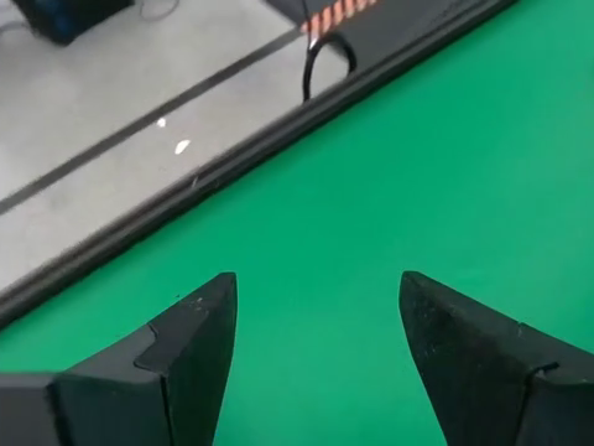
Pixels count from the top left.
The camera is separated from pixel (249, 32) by 175.9 cm.
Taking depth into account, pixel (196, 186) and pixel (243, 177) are 4.2 cm apart.
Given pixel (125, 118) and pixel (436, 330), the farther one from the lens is pixel (125, 118).
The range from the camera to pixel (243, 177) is 35.0 cm.
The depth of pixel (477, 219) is 30.2 cm.
